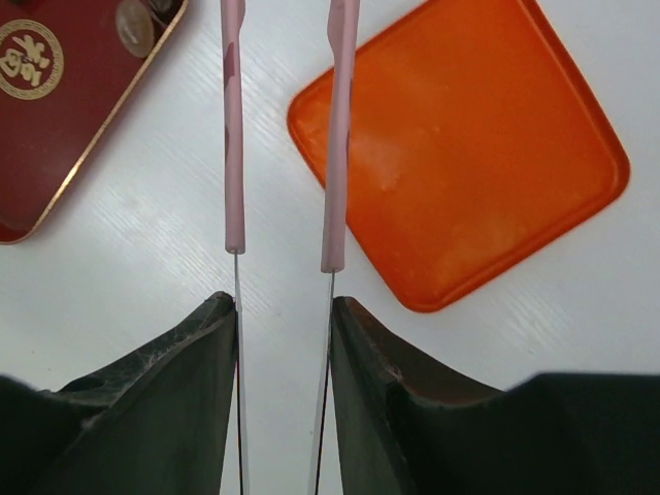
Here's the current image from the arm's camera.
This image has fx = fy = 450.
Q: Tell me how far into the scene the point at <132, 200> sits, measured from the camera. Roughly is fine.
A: Estimated at 32 cm.
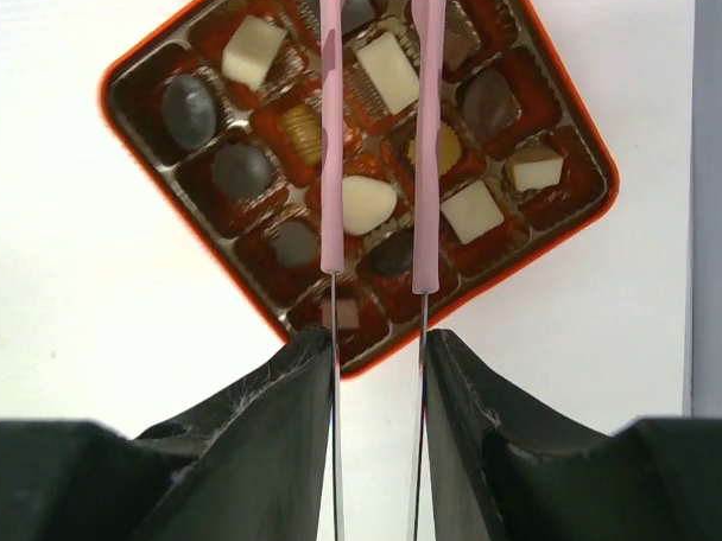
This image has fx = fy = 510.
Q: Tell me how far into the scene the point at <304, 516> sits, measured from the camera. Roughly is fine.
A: Estimated at 9 cm.
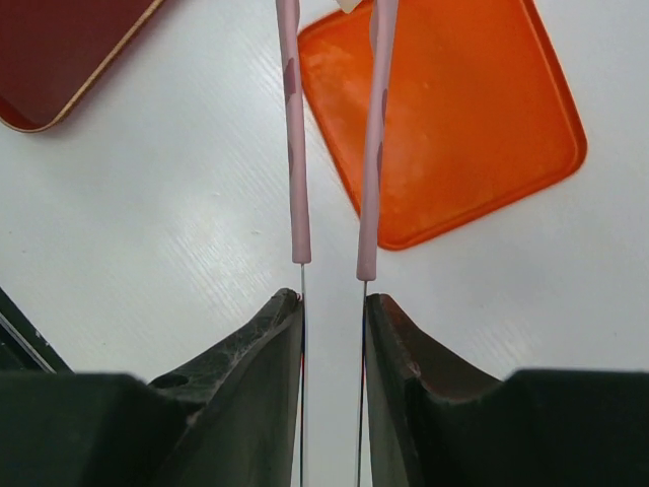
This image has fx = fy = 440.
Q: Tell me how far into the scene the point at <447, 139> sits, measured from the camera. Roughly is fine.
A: Estimated at 34 cm.
